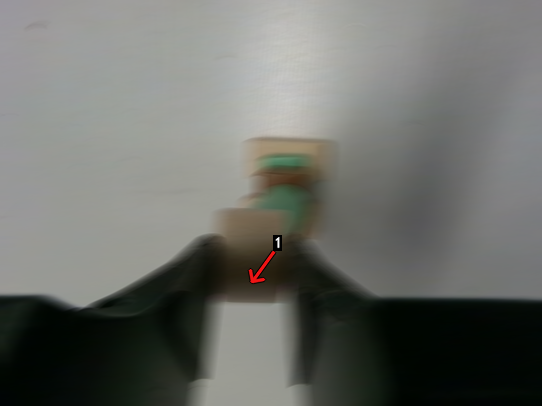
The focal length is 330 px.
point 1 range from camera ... 13.5 centimetres
